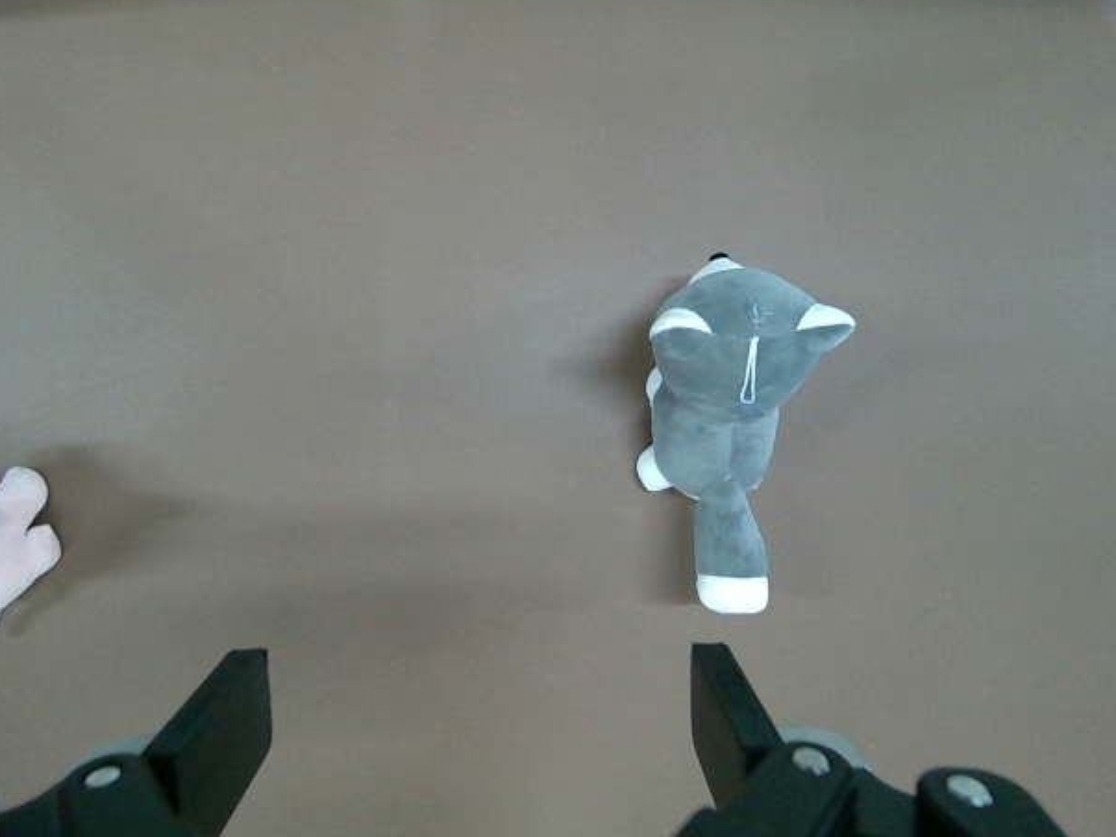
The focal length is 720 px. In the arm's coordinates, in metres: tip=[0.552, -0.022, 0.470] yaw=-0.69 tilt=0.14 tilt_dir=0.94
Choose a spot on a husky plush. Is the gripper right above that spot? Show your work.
Husky plush: at (739, 336)
Where the gripper would land: (516, 475)
Gap right in the picture ≈ 0.157 m
Gap up in the picture ≈ 0.105 m
Picture right, in the arm's axes = (cos(yaw), sin(yaw)) = (cos(-0.69), sin(-0.69)) = (0.771, -0.637)
Picture up, in the arm's axes = (-sin(yaw), cos(yaw)) = (0.637, 0.771)
Move = gap right × picture right + gap up × picture up = 0.157 × (0.771, -0.637) + 0.105 × (0.637, 0.771) = (0.188, -0.019) m
Target = tip + move = (0.552, -0.022) + (0.188, -0.019) = (0.740, -0.041) m
Length of the move = √(0.188² + (-0.019)²) = 0.189 m
Lined up (within 0.02 m)? 0.189 ≥ 0.02, so no
